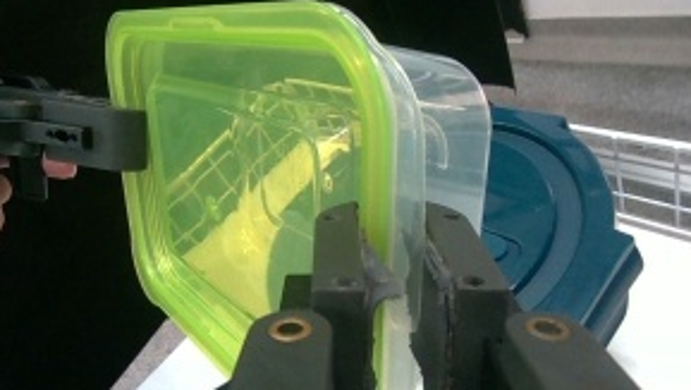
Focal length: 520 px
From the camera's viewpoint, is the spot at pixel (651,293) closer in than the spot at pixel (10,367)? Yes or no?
Yes.
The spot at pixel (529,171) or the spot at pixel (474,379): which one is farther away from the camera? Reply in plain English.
Of the two, the spot at pixel (529,171) and the spot at pixel (474,379), the farther is the spot at pixel (529,171).
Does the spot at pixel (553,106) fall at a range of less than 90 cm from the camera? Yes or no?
No.
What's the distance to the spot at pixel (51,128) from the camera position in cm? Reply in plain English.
The camera sees the spot at pixel (51,128) at a depth of 19.3 cm.
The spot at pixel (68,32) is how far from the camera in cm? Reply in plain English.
From the viewpoint of this photo, the spot at pixel (68,32) is 105.0 cm away.
